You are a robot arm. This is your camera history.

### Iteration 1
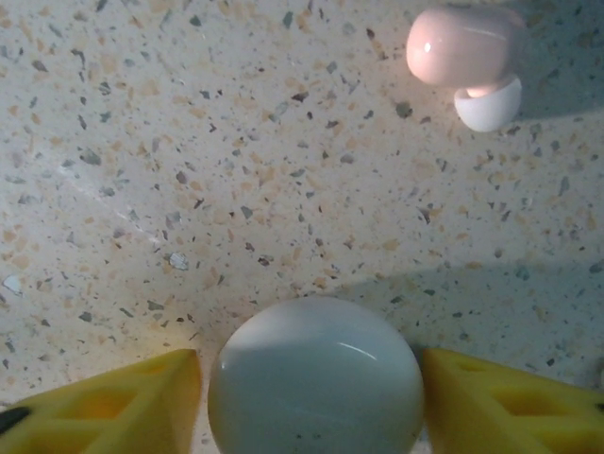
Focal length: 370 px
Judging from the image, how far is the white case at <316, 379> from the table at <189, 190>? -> Looks like 2 inches.
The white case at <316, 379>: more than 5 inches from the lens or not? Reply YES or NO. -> NO

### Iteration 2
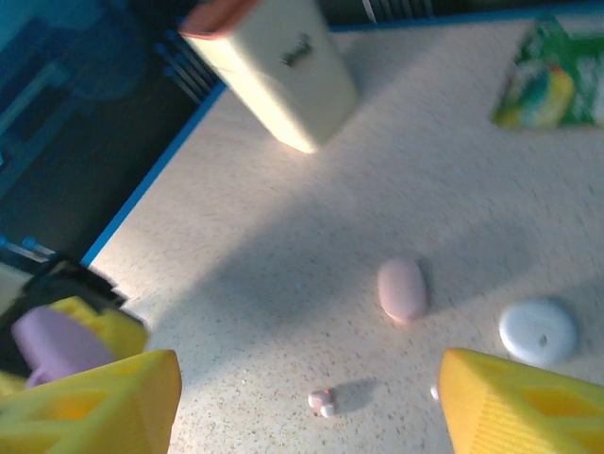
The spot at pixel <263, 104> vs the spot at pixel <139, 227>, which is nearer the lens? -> Pretty sure it's the spot at pixel <263, 104>.

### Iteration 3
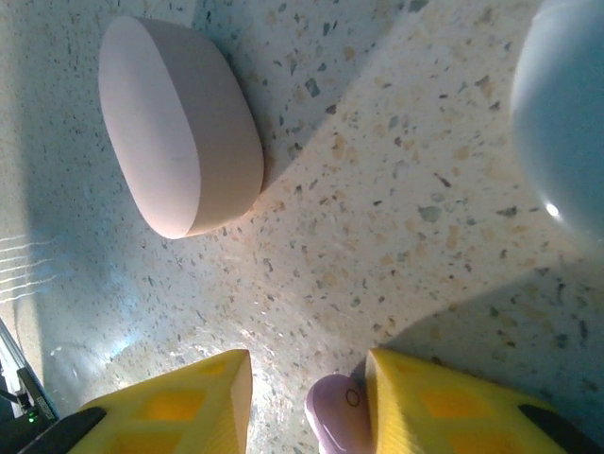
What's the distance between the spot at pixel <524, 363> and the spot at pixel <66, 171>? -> About 9 inches.
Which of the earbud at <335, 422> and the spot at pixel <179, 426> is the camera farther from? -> The earbud at <335, 422>, by depth.
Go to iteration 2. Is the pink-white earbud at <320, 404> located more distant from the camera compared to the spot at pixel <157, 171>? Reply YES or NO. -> NO
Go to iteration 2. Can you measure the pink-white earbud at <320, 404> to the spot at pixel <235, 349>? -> Close to 5 inches.
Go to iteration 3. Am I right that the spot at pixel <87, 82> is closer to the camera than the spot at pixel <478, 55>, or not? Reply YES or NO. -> NO
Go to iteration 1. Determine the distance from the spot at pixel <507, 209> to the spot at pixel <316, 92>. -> approx 2 inches
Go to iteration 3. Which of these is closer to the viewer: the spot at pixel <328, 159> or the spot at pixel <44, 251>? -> That would be the spot at pixel <328, 159>.
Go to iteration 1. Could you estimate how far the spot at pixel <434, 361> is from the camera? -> Around 3 inches.
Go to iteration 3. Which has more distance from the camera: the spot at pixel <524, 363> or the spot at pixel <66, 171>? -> Looks like the spot at pixel <66, 171>.
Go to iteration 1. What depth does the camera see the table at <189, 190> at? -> Estimated at 3 inches.
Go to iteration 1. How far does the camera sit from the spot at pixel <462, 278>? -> Close to 4 inches.
